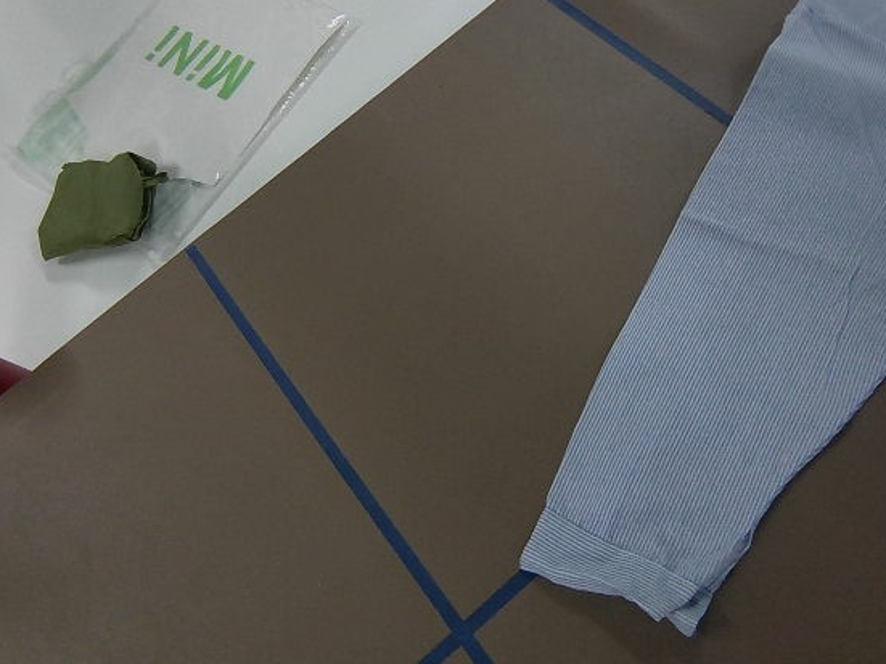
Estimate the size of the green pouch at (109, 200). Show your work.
True size ≈ 12.5 cm
Opposite edges: (45, 214), (153, 191)
Size in the image = √((153 - 45)² + (214 - 191)²) = 110 px
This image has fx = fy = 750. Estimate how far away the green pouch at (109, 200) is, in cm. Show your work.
Distance from the camera = focal length · true size / size in the image = 750 · 12.5 / 110 = 85.2 cm
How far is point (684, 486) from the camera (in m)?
0.485
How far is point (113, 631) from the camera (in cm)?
53.4
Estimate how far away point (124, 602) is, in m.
0.541
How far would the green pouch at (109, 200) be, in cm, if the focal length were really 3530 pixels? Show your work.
Distance from the camera = focal length · true size / size in the image = 3530 · 12.5 / 110 = 401.1 cm
